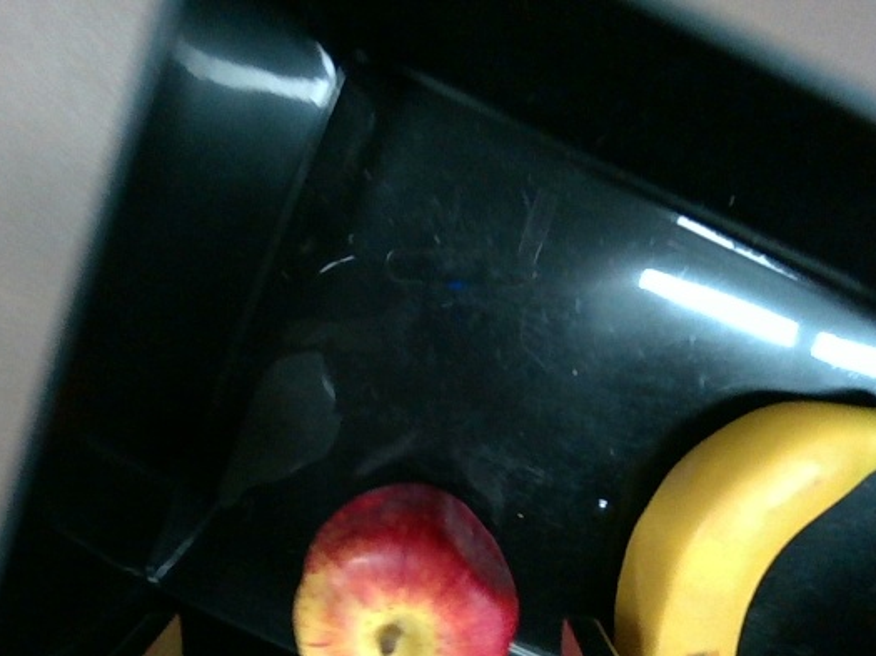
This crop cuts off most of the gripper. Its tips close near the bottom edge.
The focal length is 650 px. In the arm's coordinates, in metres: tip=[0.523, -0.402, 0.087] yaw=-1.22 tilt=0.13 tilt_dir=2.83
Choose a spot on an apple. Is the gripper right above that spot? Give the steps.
Apple: pixel (404, 610)
Spot straight below the gripper: (382, 612)
Error right in the image ≈ 0.007 m
Error up in the image ≈ 0.001 m
Image right, in the arm's axes = (cos(yaw), sin(yaw)) = (cos(-1.22), sin(-1.22)) = (0.344, -0.939)
Image up, in the arm's axes = (-sin(yaw), cos(yaw)) = (0.939, 0.344)
Move = error right · image right + error up · image up = 0.007 · (0.344, -0.939) + 0.001 · (0.939, 0.344) = (0.003, -0.006) m
Goal = tip + move = (0.523, -0.402) + (0.003, -0.006) = (0.526, -0.408) m
Distance to move = √(0.003² + (-0.006)²) = 0.007 m
Lined up (within 0.02 m)? 0.007 < 0.02, so yes
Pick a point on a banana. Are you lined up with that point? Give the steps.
Banana: pixel (731, 504)
Spot straight below the gripper: (382, 612)
Error right in the image ≈ 0.107 m
Error up in the image ≈ 0.022 m
Image right, in the arm's axes = (cos(yaw), sin(yaw)) = (cos(-1.22), sin(-1.22)) = (0.344, -0.939)
Image up, in the arm's axes = (-sin(yaw), cos(yaw)) = (0.939, 0.344)
Move = error right · image right + error up · image up = 0.107 · (0.344, -0.939) + 0.022 · (0.939, 0.344) = (0.057, -0.093) m
Goal = tip + move = (0.523, -0.402) + (0.057, -0.093) = (0.580, -0.495) m
Distance to move = √(0.057² + (-0.093)²) = 0.109 m
Lined up (within 0.02 m)? 0.109 ≥ 0.02, so no
